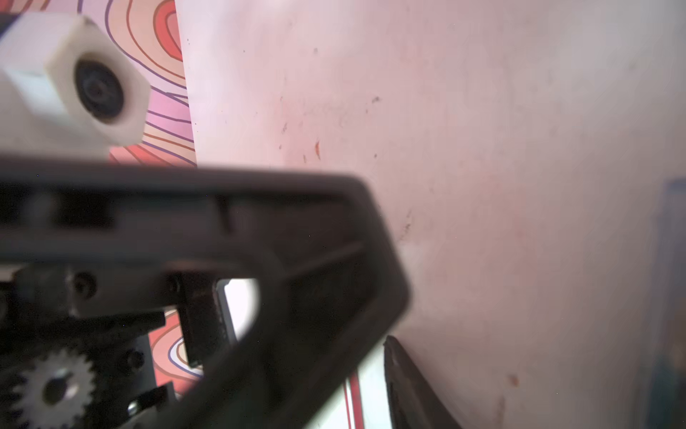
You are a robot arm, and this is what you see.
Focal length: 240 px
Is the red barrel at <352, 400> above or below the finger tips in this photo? Below
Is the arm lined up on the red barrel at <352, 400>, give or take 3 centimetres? Nope
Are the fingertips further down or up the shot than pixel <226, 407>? Up
